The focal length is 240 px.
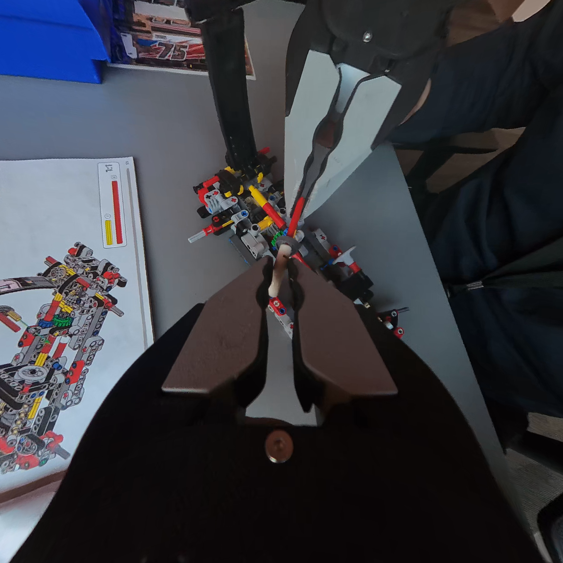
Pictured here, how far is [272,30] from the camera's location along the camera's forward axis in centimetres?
32.5

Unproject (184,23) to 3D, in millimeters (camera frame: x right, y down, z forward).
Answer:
(-121, -320, 292)

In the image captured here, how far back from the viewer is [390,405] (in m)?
0.061

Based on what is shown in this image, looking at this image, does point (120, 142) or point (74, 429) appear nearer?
point (74, 429)

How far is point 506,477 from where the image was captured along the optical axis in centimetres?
22.4

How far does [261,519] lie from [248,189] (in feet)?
0.677

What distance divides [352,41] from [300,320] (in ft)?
0.575

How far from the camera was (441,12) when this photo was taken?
13.9 cm

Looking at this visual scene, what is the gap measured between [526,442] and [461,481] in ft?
1.904

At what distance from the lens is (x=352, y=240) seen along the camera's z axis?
26.2cm

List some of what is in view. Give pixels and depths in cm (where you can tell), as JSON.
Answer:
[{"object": "blue bin", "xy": [45, 39], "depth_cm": 20.1}, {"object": "grey disc", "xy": [286, 242], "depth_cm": 14.3}, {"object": "tan pin", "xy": [277, 274]}, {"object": "multicoloured brick assembly", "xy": [240, 213], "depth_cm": 21.0}, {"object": "thin red axle", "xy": [295, 216], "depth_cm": 16.2}]

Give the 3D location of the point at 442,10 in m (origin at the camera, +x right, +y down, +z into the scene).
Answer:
(0.095, -0.159, 0.139)

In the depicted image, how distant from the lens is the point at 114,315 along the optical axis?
187 millimetres

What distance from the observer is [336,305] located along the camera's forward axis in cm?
9.4

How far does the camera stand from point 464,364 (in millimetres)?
249

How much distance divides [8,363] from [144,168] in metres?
0.188

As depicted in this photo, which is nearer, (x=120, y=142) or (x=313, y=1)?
(x=313, y=1)

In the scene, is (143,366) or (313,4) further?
(313,4)
